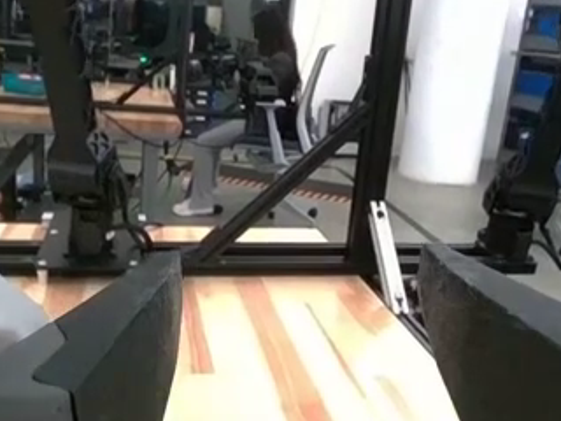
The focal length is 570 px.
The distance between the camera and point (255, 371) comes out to 0.558 m.
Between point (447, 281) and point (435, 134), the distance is 4.933 m.
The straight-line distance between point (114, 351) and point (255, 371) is 0.508 m.
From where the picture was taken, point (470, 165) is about 4.889 m away.
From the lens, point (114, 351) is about 0.069 m away.
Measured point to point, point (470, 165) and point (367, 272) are 4.378 m apart.
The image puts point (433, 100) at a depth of 4.757 m.
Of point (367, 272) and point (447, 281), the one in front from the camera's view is point (447, 281).
